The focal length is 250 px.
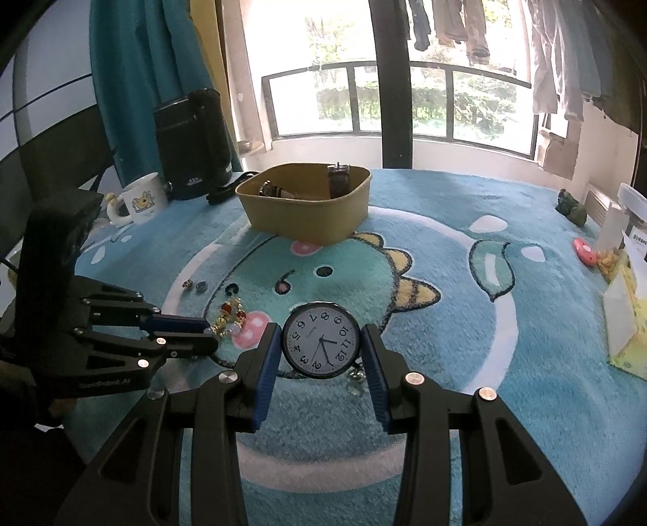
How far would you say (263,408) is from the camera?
0.073 m

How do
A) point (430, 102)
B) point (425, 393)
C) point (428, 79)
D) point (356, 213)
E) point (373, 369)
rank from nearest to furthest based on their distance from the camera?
point (425, 393)
point (373, 369)
point (356, 213)
point (428, 79)
point (430, 102)

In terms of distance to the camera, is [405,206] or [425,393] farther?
[405,206]

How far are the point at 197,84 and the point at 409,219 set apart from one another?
0.526m

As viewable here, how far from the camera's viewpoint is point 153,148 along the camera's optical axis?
22.63 inches

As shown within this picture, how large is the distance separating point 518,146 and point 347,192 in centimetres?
202.2

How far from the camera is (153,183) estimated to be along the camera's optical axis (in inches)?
15.52

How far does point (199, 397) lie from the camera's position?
6.4 centimetres

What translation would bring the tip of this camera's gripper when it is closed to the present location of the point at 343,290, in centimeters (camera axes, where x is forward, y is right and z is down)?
(8.1, 1.8, -1.8)

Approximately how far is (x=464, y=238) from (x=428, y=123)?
1759 mm

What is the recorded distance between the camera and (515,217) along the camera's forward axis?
25.5cm

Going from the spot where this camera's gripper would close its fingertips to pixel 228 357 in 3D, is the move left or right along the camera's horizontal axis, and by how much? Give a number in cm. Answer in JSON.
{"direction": "left", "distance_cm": 7.1}

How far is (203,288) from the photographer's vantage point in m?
0.235

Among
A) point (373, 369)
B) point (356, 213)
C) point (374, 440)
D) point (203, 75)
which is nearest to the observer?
point (373, 369)

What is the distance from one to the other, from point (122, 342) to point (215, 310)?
0.334 ft

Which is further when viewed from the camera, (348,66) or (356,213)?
(348,66)

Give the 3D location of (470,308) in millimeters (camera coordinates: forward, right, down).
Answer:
(170, 118, 32)

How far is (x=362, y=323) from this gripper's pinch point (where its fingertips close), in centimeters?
5.9

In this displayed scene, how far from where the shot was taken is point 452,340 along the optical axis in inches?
6.03

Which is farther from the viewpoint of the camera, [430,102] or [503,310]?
[430,102]

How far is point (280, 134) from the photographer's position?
6.435 ft

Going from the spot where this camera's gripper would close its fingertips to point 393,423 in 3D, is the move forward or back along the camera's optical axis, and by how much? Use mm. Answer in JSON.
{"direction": "back", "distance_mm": 67}

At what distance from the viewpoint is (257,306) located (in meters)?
0.209

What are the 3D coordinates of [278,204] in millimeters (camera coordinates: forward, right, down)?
(254, -45, -67)

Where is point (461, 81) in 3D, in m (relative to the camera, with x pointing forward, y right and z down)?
(1.176, 0.991, -1.322)

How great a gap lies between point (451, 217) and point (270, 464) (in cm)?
30.7

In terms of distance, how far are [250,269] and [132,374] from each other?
16.7cm
